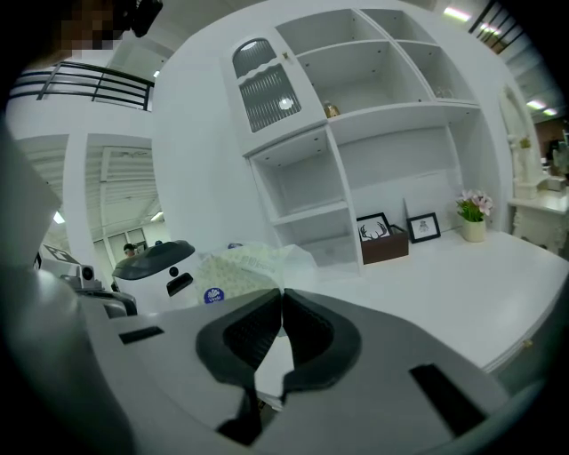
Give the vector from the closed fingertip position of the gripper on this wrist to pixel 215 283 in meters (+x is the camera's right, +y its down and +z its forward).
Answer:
(-0.074, 0.015, 0.034)

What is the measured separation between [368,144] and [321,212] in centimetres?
44.1

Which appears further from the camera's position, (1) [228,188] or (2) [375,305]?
(1) [228,188]

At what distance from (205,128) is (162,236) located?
5.858m

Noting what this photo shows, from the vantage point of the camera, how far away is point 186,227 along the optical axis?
103.9 cm

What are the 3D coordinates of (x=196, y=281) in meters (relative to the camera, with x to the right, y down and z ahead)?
(-0.108, 0.069, 0.141)

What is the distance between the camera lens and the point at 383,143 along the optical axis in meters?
0.481

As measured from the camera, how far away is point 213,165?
31.67 inches

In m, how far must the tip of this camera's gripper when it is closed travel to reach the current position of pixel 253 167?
0.437

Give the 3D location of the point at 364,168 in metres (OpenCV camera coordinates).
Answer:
(0.364, -0.262, 0.539)

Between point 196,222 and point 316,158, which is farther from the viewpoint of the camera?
point 196,222

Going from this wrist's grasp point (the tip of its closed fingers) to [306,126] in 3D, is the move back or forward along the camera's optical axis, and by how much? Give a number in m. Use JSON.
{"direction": "forward", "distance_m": 0.241}

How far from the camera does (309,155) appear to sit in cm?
56.1

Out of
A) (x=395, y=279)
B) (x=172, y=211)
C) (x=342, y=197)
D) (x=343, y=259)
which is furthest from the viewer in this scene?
(x=172, y=211)

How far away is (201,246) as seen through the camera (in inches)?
39.91

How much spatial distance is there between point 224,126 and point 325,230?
2.960ft

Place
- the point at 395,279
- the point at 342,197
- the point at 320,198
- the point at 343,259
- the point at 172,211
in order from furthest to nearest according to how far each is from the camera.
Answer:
the point at 172,211 → the point at 320,198 → the point at 343,259 → the point at 342,197 → the point at 395,279

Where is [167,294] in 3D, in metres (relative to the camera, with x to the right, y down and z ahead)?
(-0.597, 0.354, 0.508)

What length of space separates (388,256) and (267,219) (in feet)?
1.569

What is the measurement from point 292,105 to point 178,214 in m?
1.269

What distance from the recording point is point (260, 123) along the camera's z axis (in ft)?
1.274

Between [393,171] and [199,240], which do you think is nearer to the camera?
[393,171]

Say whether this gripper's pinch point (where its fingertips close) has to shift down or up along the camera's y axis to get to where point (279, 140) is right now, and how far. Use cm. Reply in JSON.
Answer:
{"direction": "up", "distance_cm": 32.6}

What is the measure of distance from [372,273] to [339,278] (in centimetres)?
11.8

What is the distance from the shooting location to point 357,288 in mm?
369

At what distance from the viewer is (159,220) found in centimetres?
427.6

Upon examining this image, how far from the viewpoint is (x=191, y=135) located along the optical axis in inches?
32.36
